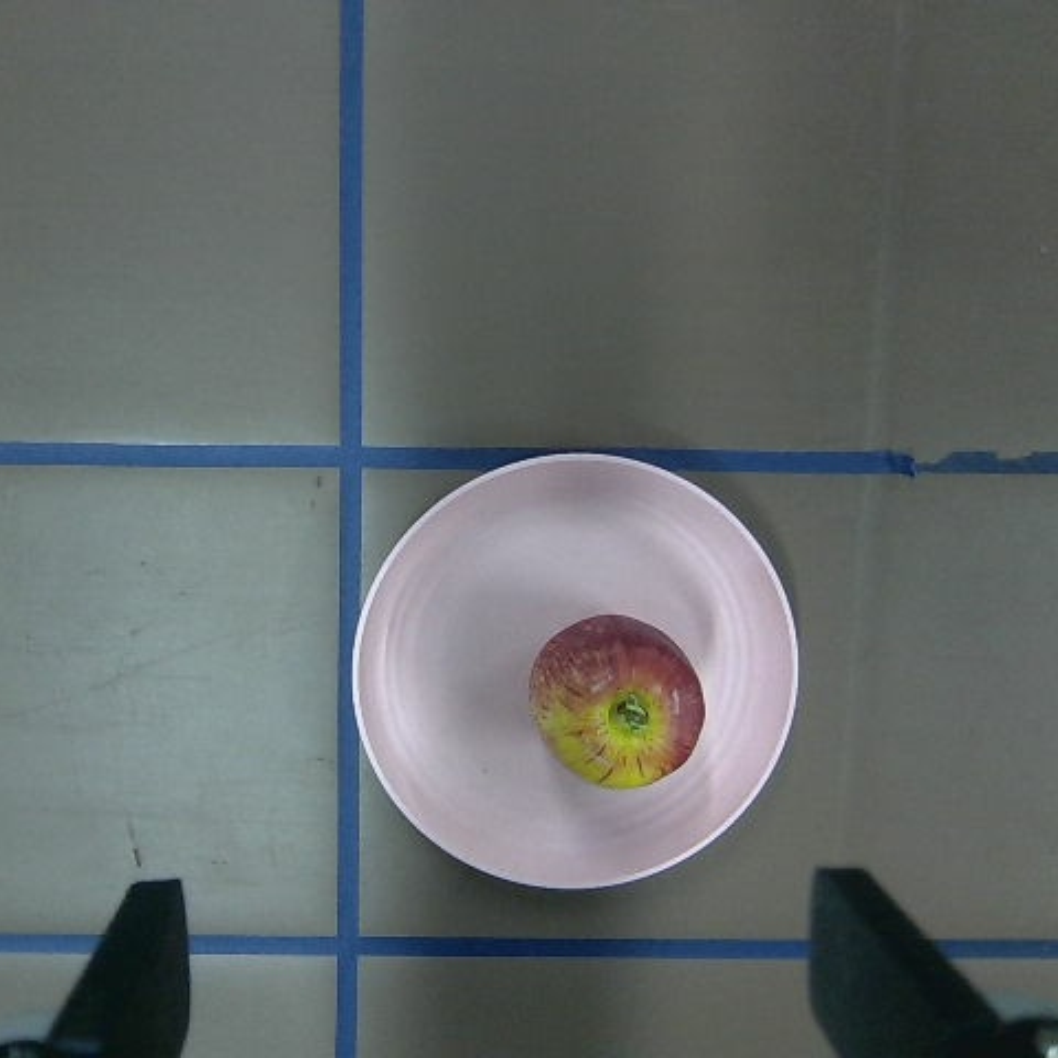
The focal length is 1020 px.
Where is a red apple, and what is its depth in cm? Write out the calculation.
Location: (613, 688)
Edges: (578, 622), (656, 778)
Size in pixels = √((656 − 578)² + (778 − 622)²) = 174 px
Real size ≈ 7.0 cm
Distance = focal length × real size ÷ size in pixels = 1020 × 7.0 ÷ 174 = 41.0 cm
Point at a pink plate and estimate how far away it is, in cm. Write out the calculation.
Location: (549, 541)
Edges: (353, 671), (796, 671)
Size in pixels = 796 − 353 = 443 px
Real size ≈ 19.9 cm
Distance = focal length × real size ÷ size in pixels = 1020 × 19.9 ÷ 443 = 45.8 cm
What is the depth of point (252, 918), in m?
0.498
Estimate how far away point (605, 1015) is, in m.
0.505
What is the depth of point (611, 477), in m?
0.451
